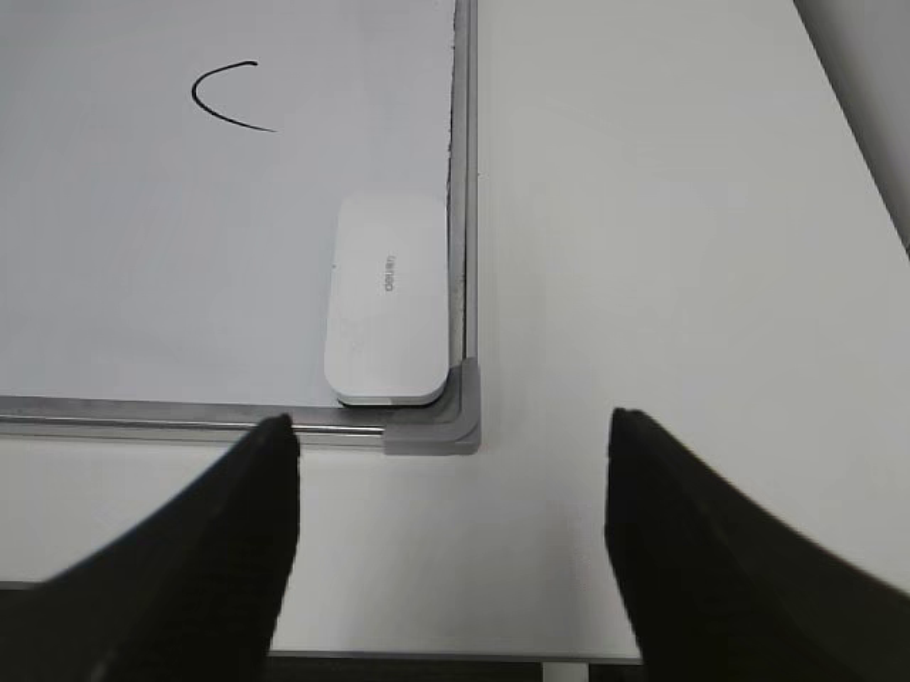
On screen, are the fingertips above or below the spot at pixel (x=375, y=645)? above
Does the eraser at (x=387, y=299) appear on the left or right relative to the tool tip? left
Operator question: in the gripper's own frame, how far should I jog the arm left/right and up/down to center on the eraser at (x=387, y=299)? left: 1.2 inches, then down: 3.1 inches
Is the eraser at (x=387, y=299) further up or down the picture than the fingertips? up
